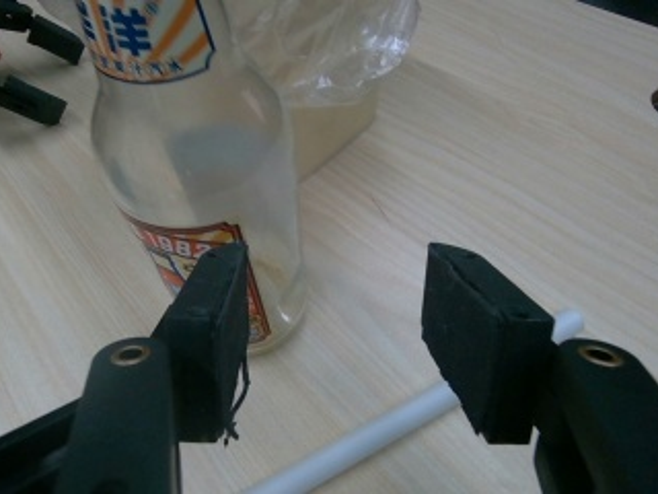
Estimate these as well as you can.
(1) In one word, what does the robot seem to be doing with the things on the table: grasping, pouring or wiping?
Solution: Grasping
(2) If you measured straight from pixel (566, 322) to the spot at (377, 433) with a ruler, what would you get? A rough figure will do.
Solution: Taking depth into account, pixel (566, 322) and the spot at (377, 433) are 0.11 metres apart.
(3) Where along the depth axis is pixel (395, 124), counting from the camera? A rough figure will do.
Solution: Pixel (395, 124) has a depth from the camera of 0.32 metres.
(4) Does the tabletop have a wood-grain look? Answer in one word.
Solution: Yes
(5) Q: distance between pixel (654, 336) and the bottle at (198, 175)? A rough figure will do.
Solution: The bottle at (198, 175) lies at a distance from pixel (654, 336) of about 0.23 metres.
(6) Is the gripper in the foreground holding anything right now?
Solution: No, its black jaws are open with nothing gripped between them.
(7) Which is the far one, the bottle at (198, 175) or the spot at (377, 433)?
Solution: Between the bottle at (198, 175) and the spot at (377, 433), the object deeper in the scene is the spot at (377, 433).
